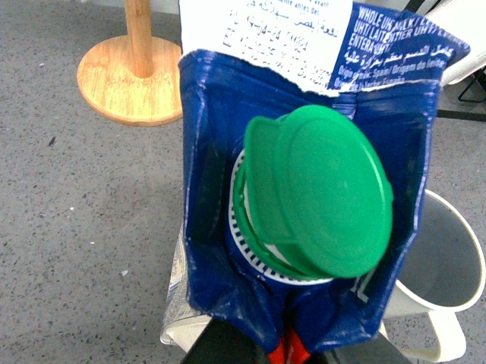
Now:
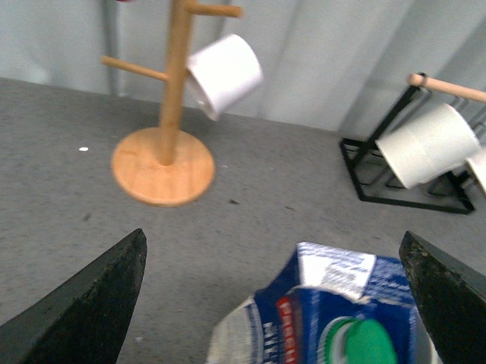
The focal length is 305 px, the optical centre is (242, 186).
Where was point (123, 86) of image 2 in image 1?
out of view
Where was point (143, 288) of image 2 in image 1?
[126, 217]
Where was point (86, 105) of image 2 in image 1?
[40, 12]
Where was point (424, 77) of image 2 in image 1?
out of view
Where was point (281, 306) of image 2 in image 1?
hidden
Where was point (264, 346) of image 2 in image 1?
hidden
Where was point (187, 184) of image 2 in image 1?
[171, 99]
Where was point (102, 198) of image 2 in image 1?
[69, 119]
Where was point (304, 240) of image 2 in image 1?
hidden
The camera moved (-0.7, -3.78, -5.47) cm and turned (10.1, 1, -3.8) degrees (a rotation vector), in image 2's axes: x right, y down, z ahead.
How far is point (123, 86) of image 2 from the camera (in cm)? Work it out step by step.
In image 1: out of view, so can't triangulate
Depth by eye ≈ 45.7 cm
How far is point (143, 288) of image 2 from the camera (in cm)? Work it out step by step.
In image 1: (126, 217)
Lens distortion: small
With the camera's turn undone = (126, 217) rotated by (-10.1, -1, 3.8) degrees = (112, 265)
Disparity in x = 112 - 143 = -31 px
Pixels from centre = 112 - 242 = -130 px
Depth = (focal length × move right - pixels from centre × move ahead) / disparity = (305 × (-0.7) - (-130) × (-5.47)) / (-31) = (-213.5 - 711.1) / (-31) = -924.6 / (-31) = 29.8 cm
